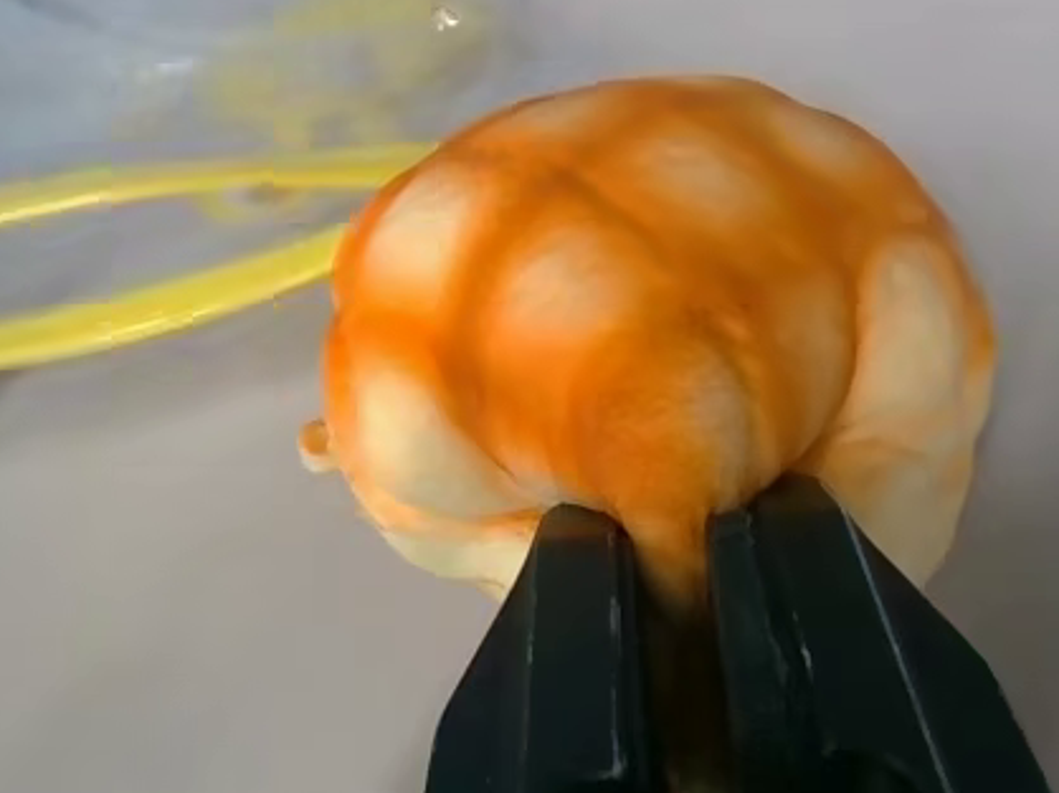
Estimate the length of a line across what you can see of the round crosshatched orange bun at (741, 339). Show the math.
Physical size ≈ 6.7 cm
Opposite edges: (326, 334), (993, 343)
Apparent size = sqrt((993 - 326)^2 + (343 - 334)^2) = 667 px
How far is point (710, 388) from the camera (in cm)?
7.8
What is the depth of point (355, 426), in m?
0.10
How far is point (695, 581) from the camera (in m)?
0.08
